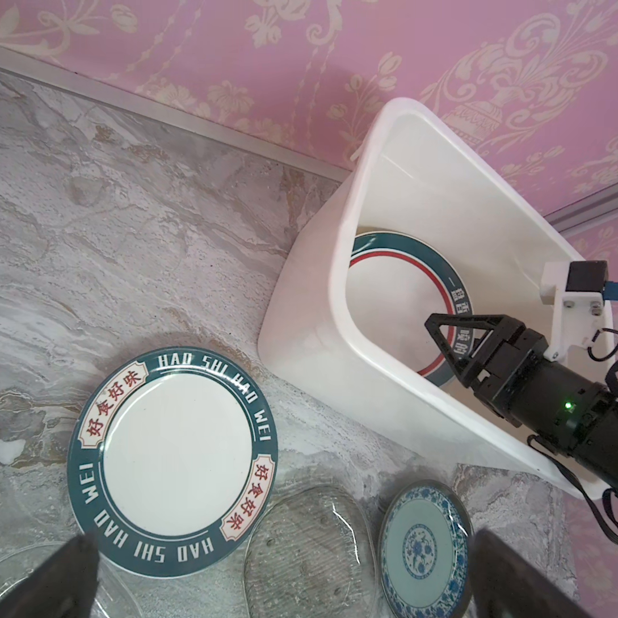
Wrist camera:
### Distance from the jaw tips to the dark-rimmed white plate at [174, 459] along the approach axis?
The dark-rimmed white plate at [174, 459] is 199 millimeters ahead.

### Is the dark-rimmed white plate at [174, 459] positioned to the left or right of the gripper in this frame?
That's left.

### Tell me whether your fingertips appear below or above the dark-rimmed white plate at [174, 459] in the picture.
In the picture, the fingertips are below the dark-rimmed white plate at [174, 459].

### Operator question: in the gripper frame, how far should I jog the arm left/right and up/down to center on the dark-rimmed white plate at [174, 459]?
Aligning the claw with the dark-rimmed white plate at [174, 459] in the gripper's own frame takes 99 millimeters to the left and 162 millimeters down.

